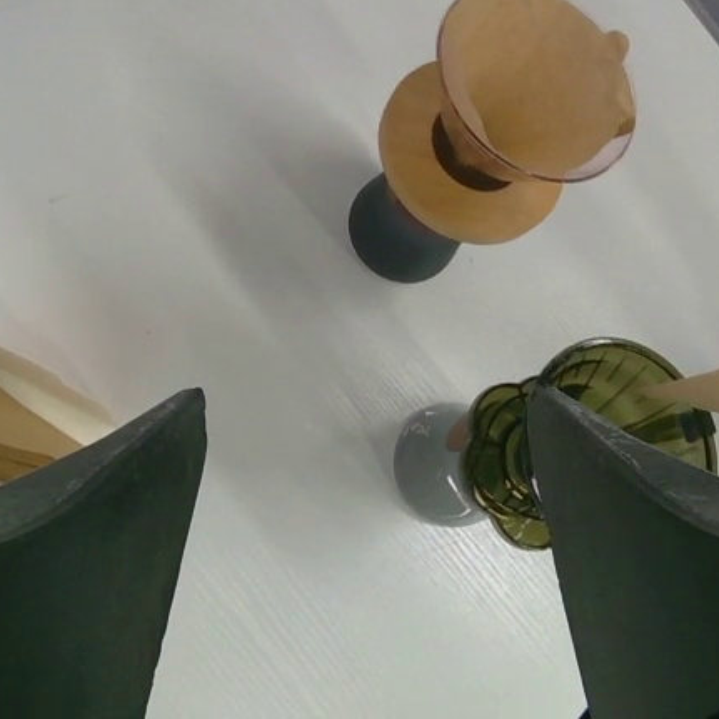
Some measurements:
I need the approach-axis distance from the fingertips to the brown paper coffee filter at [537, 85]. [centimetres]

25.8 cm.

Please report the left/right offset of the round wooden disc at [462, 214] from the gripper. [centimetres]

Right: 5.5 cm.

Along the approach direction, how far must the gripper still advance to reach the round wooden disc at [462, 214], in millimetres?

212 mm.

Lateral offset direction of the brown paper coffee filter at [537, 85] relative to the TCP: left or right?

Right.

